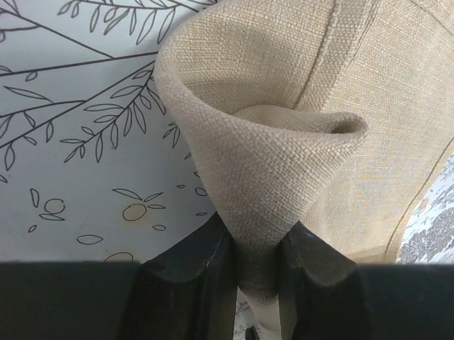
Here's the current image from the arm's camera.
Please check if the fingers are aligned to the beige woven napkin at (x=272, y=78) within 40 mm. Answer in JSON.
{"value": false}

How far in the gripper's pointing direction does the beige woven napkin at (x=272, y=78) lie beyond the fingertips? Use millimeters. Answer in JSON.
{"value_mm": 20}

